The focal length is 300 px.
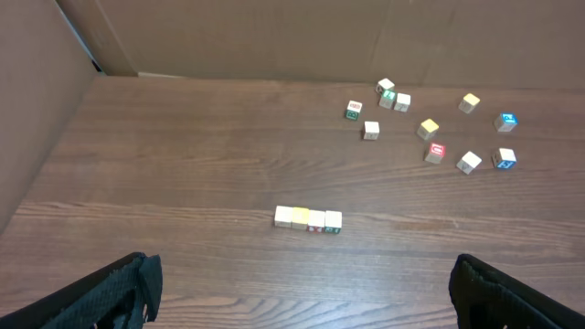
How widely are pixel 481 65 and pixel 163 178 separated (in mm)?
790

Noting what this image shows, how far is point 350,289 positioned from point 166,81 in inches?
26.32

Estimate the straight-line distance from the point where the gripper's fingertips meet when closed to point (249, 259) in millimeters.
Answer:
462

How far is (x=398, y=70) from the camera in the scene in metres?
0.75

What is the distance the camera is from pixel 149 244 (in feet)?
1.78

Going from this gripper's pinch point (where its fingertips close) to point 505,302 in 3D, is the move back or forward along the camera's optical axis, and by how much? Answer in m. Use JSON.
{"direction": "back", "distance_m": 0.028}

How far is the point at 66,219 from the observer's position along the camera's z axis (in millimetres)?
565

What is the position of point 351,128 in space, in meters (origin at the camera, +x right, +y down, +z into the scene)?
(0.136, -0.087, 0.699)

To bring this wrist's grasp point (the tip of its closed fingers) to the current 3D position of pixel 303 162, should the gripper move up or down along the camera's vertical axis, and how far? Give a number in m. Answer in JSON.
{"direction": "up", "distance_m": 0.040}

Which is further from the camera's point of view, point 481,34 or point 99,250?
point 481,34

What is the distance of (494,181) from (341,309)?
42.4 centimetres

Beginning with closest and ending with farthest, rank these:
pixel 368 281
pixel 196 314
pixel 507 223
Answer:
pixel 196 314 → pixel 368 281 → pixel 507 223

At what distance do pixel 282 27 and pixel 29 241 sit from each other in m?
0.66

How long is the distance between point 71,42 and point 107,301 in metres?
0.90

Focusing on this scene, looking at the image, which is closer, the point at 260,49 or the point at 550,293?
the point at 550,293

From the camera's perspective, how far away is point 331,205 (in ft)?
1.94

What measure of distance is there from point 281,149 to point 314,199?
5.56 inches

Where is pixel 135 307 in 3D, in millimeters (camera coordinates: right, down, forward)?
(-48, 43, 90)

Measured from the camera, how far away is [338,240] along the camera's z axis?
1.806ft

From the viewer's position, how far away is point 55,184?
607mm

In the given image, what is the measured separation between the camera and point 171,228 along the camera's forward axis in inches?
22.03

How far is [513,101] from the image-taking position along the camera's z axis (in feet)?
2.48

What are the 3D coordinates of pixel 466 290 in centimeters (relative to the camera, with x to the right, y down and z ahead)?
(4.8, 3.5, 8.1)

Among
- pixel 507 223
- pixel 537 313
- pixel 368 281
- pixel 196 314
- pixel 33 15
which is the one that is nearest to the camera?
pixel 537 313

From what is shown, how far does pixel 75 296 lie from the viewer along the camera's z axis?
0.223 feet

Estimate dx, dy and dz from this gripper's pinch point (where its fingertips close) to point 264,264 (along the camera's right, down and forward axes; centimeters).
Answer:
(-5.0, 14.2, 43.0)

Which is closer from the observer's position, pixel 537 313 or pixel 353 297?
pixel 537 313
